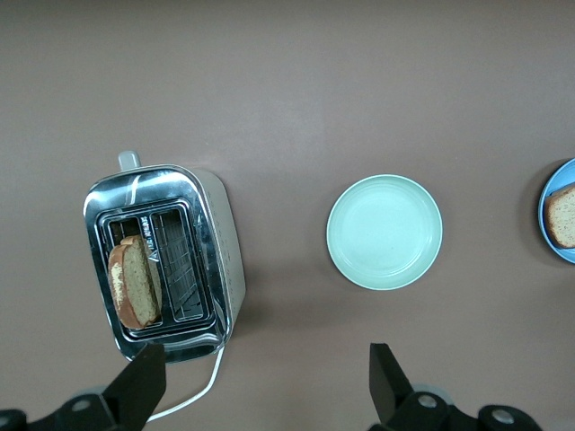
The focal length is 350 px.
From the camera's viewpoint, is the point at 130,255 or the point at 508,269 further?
the point at 508,269

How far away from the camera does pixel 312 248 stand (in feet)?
2.012

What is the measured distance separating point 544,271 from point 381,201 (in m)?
0.331

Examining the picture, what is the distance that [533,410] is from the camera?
25.70 inches

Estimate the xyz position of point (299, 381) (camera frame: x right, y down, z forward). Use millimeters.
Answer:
(17, 298, 637)

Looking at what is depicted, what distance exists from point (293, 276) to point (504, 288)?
0.385 meters

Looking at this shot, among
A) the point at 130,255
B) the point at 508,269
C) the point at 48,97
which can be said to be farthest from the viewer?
the point at 508,269

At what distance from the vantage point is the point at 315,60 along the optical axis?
1.906ft

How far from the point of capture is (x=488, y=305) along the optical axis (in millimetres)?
631

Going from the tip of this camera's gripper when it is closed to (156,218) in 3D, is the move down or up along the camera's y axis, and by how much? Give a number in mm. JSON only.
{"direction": "up", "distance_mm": 63}

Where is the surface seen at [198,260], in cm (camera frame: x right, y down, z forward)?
(-11.3, 5.1, 42.6)

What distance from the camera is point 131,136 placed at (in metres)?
0.587

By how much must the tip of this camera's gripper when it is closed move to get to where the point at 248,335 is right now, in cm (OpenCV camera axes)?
(-6.5, 14.7, 46.2)

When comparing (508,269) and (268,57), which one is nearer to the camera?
(268,57)

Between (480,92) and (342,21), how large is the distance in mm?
264

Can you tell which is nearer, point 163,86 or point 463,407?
point 163,86

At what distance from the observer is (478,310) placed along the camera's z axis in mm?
631

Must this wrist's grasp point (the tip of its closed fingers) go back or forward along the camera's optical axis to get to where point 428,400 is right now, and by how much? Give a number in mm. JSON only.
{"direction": "back", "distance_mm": 62}

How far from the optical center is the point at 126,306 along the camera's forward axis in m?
0.384

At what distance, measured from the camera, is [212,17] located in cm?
57.0

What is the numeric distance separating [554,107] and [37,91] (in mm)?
880

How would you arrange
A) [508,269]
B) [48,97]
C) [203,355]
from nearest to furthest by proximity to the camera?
[203,355], [48,97], [508,269]

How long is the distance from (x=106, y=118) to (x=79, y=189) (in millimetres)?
130

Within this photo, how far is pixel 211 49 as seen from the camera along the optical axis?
1.888ft

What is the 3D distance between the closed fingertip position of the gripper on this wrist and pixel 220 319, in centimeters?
28.8

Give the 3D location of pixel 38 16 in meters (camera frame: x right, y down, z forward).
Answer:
(-0.411, -0.331, 0.564)

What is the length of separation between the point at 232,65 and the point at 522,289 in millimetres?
649
